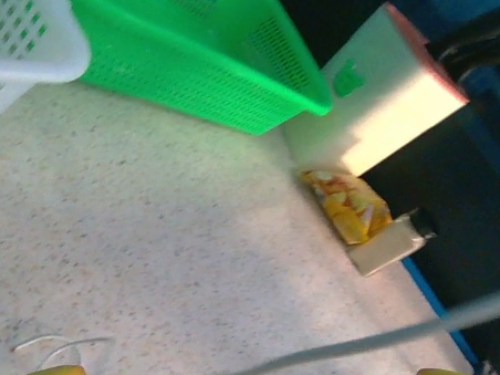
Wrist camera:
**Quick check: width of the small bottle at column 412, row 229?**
About 1.6 inches.

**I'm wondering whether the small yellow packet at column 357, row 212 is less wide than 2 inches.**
No.

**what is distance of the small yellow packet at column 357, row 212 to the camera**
About 20.9 inches.

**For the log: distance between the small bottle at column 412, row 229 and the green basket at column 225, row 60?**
About 11.4 inches.

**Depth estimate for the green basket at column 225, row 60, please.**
About 14.7 inches.

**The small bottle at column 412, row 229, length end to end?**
About 4.2 inches.

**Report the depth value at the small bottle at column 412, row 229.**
About 19.9 inches.

